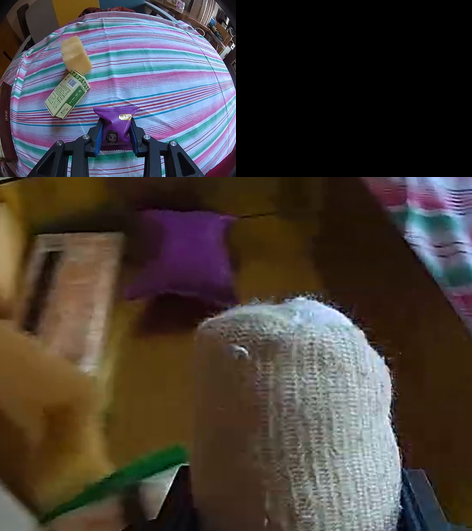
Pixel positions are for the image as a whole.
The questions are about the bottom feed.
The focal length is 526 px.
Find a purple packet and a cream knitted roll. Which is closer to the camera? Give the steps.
Purple packet: pixel (183, 257), depth ≈ 25.2 cm
Cream knitted roll: pixel (294, 470), depth ≈ 9.1 cm
Comparison: 9.1 < 25.2
Closer: cream knitted roll
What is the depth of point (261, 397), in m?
0.093
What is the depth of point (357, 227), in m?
0.280
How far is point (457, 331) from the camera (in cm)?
21.5
